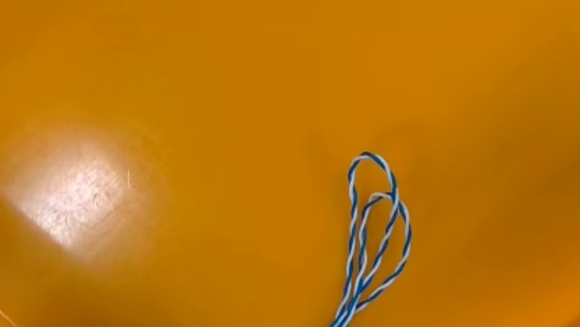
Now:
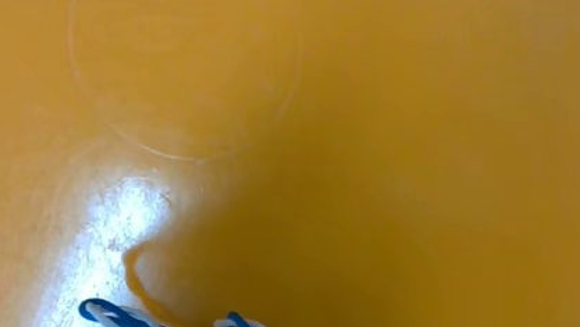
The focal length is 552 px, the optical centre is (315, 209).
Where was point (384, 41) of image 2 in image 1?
[392, 73]
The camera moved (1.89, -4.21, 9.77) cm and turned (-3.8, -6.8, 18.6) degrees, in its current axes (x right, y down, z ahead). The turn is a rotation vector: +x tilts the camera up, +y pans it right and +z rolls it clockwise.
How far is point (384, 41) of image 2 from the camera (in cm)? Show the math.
Match in image 1: (392, 73)
Lens distortion: small
Corrected for the turn = (392, 73) rotated by (3.8, 6.8, -18.6) degrees = (405, 2)
Parallax in y = 2 - 41 = -39 px
Pixels from centre = 2 - 209 = -207 px
Depth = (focal length * move down - pixels from centre * move ahead) / parallax = (552 * (-4.21) - (-207) * 9.77) / (-39) = (-2323.92 - (-2022.39)) / (-39) = -301.53 / (-39) = 7.7 cm
